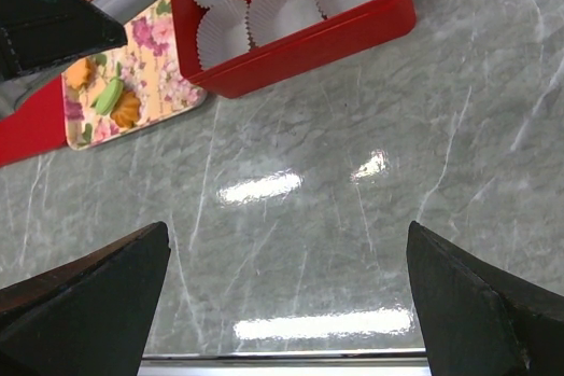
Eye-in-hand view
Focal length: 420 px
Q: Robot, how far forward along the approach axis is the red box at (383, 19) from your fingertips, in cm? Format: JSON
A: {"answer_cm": 21.9}
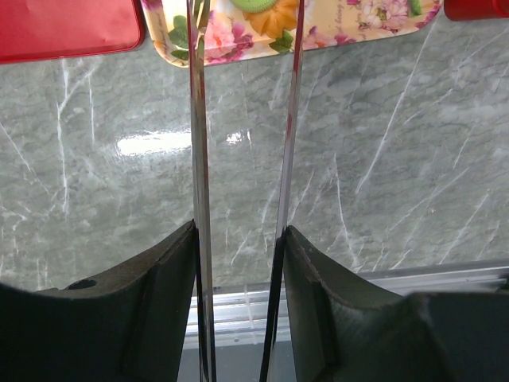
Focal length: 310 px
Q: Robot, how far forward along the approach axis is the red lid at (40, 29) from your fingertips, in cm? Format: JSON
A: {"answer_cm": 16.7}
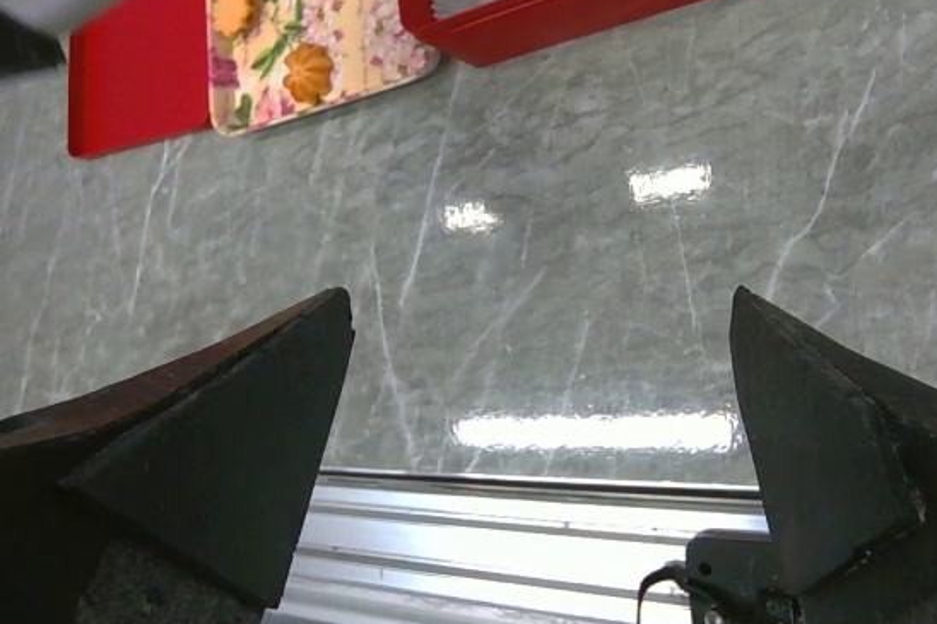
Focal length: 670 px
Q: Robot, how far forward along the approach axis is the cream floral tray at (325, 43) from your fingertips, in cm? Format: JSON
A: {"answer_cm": 31.8}
